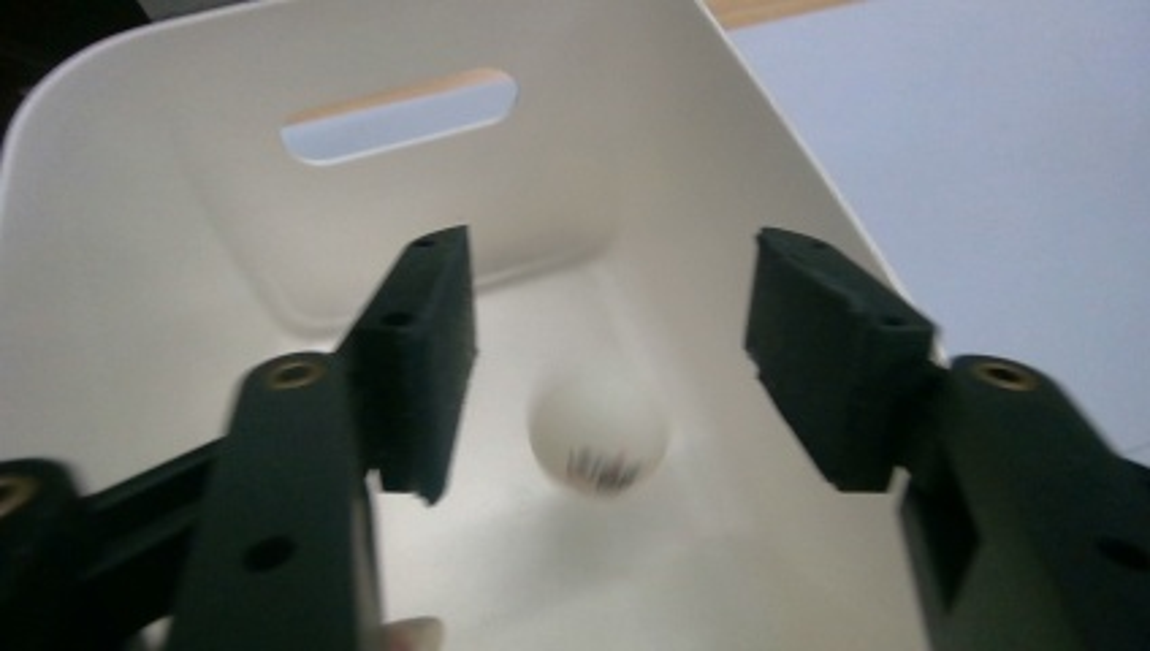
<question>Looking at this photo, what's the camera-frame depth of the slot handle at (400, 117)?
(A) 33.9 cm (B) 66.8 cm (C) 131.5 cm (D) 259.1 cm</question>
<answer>A</answer>
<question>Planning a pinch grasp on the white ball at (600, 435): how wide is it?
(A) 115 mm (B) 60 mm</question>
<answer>B</answer>
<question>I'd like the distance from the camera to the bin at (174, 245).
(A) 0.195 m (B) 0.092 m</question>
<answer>A</answer>
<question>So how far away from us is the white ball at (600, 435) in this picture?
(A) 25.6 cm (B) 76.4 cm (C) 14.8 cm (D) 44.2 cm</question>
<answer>A</answer>
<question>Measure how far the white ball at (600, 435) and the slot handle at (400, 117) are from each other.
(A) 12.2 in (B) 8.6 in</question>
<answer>B</answer>
